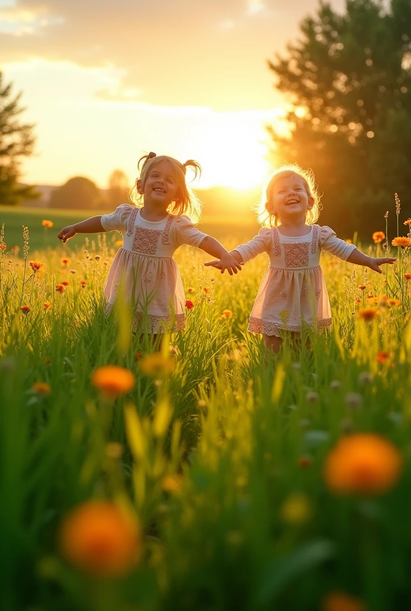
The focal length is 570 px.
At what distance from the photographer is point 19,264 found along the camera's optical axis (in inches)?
292

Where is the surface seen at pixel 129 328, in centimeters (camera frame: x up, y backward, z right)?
(-11, -279, -37)

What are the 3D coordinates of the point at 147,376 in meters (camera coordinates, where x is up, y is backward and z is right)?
(-0.38, -3.09, -0.31)

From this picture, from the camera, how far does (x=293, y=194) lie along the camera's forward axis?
14.1 feet

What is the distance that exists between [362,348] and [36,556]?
1.56m

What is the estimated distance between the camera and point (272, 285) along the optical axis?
4385 millimetres

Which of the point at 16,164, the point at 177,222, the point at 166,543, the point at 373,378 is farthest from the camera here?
the point at 16,164

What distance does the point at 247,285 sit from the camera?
6.86m

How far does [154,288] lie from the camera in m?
4.28

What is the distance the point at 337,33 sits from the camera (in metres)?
24.6

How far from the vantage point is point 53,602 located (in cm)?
129

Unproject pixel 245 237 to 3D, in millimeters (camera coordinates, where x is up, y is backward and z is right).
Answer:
(2502, -21042, 1463)

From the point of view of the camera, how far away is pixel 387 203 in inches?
876

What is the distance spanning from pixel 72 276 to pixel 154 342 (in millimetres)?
2404

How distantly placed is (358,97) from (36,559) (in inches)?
992

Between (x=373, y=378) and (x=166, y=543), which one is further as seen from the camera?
(x=373, y=378)

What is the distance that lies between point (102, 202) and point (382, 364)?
66.0 m

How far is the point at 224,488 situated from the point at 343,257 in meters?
2.95

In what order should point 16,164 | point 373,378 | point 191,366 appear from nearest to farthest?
point 373,378, point 191,366, point 16,164

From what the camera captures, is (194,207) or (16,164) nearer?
(194,207)

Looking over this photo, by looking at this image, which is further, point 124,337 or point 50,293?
point 50,293

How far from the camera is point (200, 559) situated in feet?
4.62

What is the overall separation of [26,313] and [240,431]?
2.20 metres
